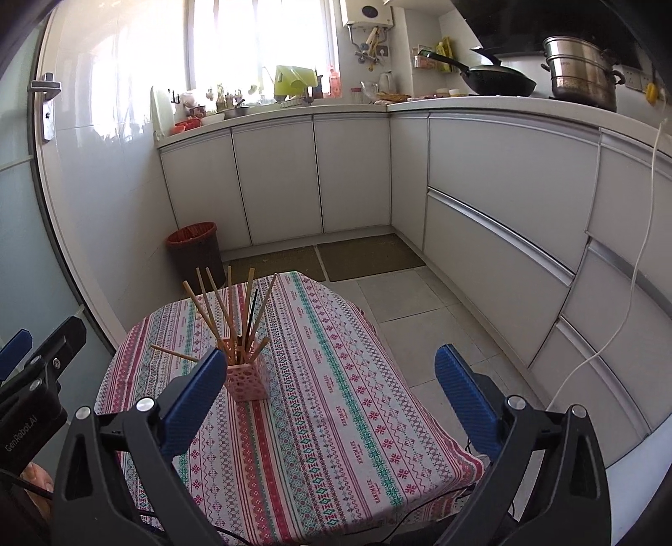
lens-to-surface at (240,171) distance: 1168 millimetres
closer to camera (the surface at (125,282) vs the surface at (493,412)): the surface at (493,412)
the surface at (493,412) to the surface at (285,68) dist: 1702 millimetres
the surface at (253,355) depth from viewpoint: 383 millimetres
